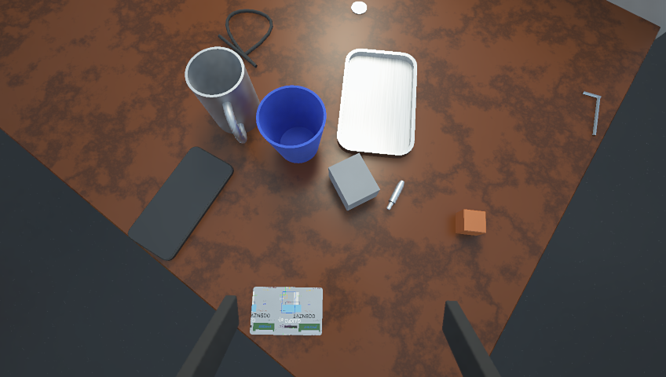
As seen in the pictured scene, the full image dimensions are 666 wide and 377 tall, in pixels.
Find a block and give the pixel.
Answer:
(353, 181)

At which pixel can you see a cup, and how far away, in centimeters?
(292, 122), 41.3 centimeters

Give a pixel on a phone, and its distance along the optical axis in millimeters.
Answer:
(181, 203), 389 millimeters

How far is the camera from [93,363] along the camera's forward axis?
88.0 cm

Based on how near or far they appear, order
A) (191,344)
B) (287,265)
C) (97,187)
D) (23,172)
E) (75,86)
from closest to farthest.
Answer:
1. (287,265)
2. (97,187)
3. (75,86)
4. (191,344)
5. (23,172)

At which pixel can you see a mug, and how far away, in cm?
[221, 78], 40.1 cm

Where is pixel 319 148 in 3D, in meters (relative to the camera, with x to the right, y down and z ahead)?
(-0.019, -0.056, 0.420)

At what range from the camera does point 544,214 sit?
39.6cm

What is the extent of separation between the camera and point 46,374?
2.859 ft

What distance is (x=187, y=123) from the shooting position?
429 mm

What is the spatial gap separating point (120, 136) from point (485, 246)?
20.61 inches

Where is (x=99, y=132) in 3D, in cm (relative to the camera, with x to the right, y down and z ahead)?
(-33.4, -8.0, 42.5)

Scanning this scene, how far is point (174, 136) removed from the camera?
1.390 ft

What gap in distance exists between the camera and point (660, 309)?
3.048 feet

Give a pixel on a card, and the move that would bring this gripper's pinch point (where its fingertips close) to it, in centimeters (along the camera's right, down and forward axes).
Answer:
(287, 311), offset (-5.8, 10.3, 25.1)

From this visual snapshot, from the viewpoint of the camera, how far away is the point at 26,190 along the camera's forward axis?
3.354 ft

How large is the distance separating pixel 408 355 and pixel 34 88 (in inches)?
25.34

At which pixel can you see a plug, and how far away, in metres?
(395, 194), 0.392 metres

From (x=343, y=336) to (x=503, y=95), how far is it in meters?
0.409

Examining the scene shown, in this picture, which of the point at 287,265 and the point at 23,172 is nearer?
the point at 287,265

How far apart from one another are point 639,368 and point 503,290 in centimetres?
96.1

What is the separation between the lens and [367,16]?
48.3cm

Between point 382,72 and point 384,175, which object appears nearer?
point 384,175
